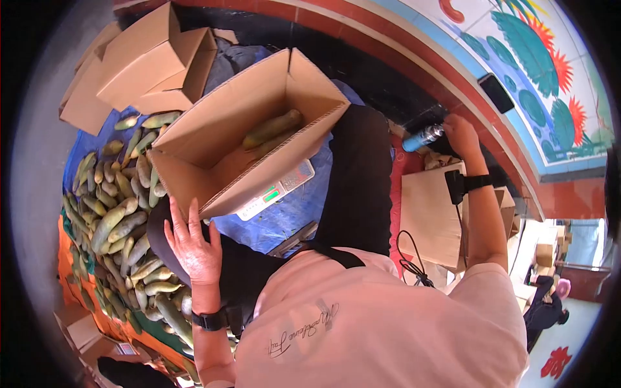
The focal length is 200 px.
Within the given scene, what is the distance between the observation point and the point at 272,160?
0.329 metres

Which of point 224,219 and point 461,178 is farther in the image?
point 224,219

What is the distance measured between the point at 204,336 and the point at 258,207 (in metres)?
0.502

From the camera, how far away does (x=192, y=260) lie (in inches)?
10.92

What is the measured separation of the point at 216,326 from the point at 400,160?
90.5 centimetres

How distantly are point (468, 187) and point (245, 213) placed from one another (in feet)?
2.227

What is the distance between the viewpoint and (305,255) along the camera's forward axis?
390 millimetres

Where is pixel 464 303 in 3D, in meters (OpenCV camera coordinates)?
(0.178, 0.132, 0.160)

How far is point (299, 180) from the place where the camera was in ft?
2.401

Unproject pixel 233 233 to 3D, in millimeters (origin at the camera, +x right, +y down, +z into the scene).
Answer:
(-309, 151, 697)

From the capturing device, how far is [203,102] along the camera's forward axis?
0.312 metres

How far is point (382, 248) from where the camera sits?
1.440ft

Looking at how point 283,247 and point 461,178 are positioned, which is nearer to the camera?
point 461,178

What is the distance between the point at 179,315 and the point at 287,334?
2.045 feet

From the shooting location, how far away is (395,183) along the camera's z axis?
0.847 meters

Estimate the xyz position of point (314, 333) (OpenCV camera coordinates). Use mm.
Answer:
(-2, 172, 202)

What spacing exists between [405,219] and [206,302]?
0.782m

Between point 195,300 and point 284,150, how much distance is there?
317 millimetres

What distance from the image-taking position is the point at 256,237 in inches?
28.35

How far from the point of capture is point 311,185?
78.0 cm
